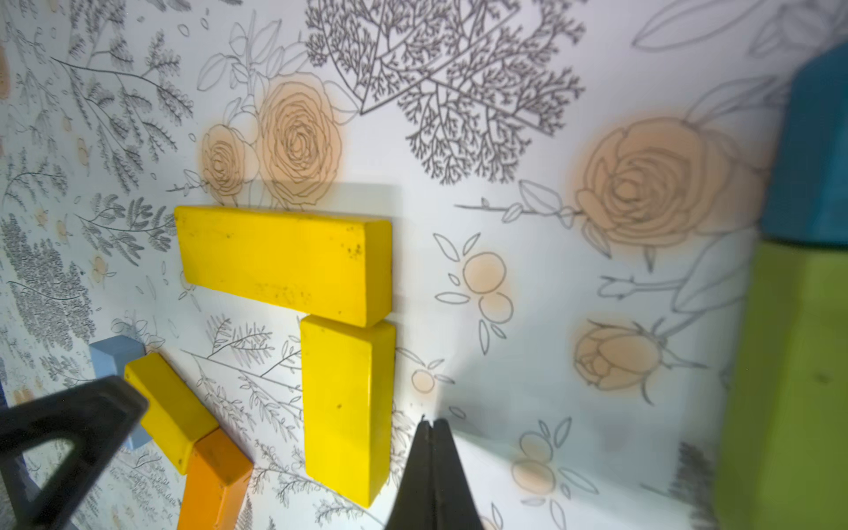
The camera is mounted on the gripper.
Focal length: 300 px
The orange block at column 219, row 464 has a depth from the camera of 14.6 centimetres.
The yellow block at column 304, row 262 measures 3.0 centimetres across.
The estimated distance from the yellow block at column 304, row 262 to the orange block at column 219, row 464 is 12.5 centimetres.
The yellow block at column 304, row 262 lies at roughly 9.3 centimetres from the camera.
